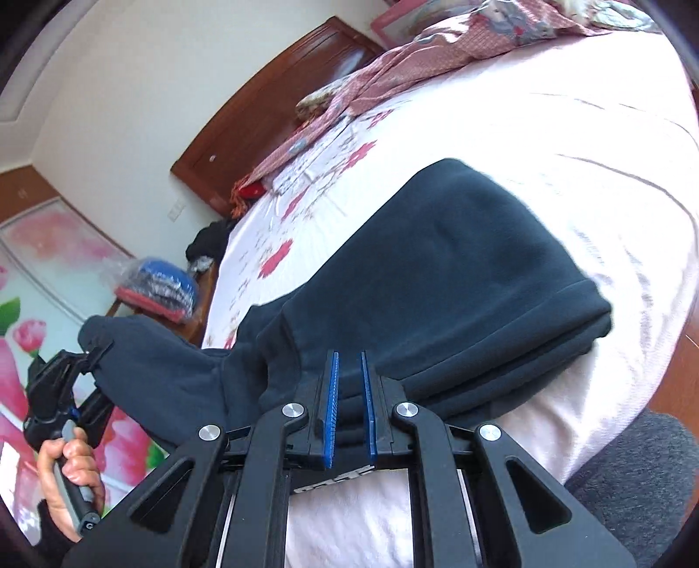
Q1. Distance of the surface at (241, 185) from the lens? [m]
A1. The surface at (241, 185) sits about 1.336 meters away.

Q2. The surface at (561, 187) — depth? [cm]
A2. Roughly 16.5 centimeters from the viewpoint.

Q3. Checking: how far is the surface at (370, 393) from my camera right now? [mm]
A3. It's about 88 millimeters away.

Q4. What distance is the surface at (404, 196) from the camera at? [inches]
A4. It's about 8.3 inches away.

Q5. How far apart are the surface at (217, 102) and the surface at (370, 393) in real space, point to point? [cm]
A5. About 218.8 centimeters apart.

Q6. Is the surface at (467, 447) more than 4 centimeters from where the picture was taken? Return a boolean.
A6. true

